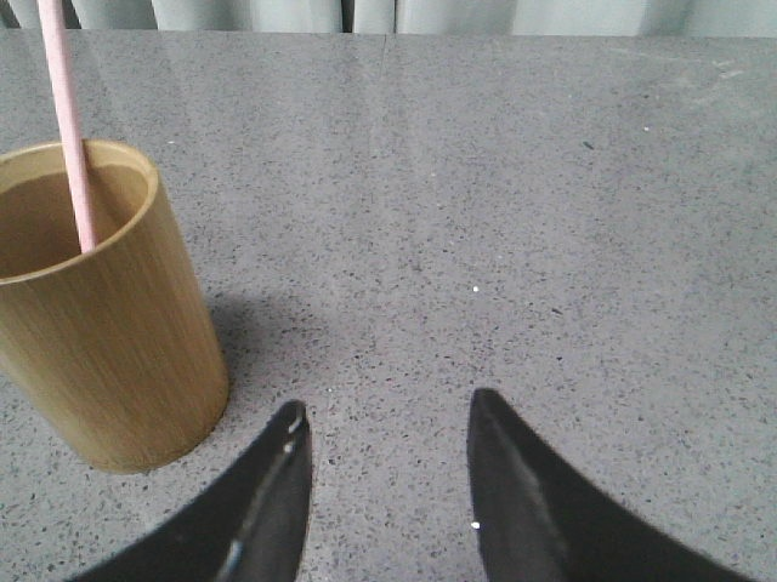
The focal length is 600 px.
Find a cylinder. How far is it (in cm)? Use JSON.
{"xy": [109, 353], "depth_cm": 21.8}
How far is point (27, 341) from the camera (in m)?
0.203
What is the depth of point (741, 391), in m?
0.301
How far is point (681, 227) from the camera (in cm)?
38.8
